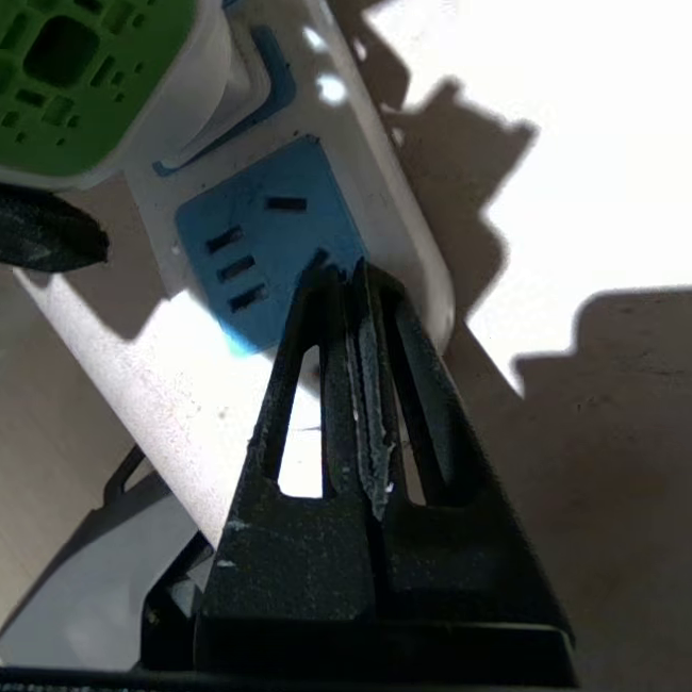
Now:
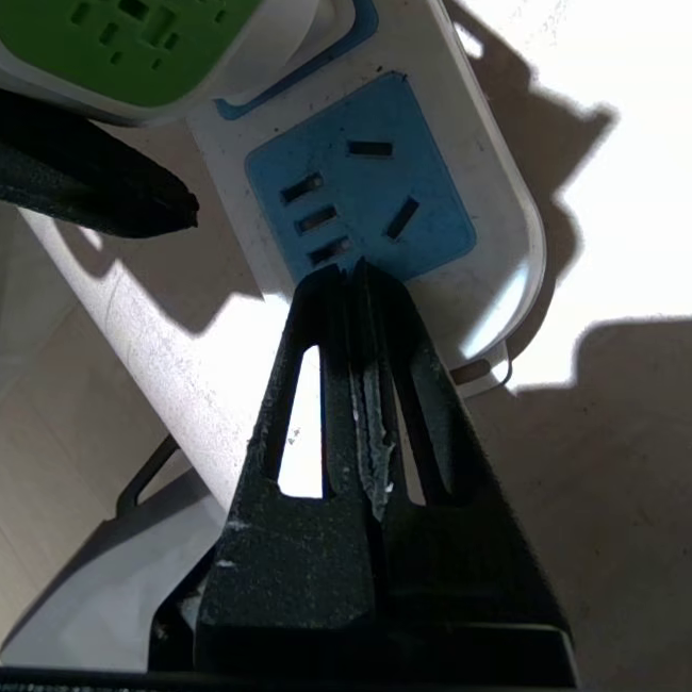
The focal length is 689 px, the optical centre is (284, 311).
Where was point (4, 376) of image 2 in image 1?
out of view
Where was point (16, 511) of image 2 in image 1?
[7, 505]
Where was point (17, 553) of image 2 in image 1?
[11, 546]
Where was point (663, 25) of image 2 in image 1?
[566, 63]
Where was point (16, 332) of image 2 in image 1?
out of view
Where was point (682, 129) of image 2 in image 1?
[587, 161]
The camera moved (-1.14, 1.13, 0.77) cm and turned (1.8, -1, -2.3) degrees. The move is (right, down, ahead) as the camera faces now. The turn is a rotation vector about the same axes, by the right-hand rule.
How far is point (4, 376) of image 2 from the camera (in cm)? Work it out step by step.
Match in image 1: out of view, so can't triangulate
Estimated depth ≈ 117.3 cm
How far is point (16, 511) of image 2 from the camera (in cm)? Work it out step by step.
Match in image 1: (7, 505)
Lens distortion: small
Corrected for the turn = (7, 505) rotated by (-1.8, 1, 2.3) degrees = (10, 516)
Parallax in x = 10 - 16 = -6 px, too small to triangulate
Estimated depth ≈ 114.8 cm
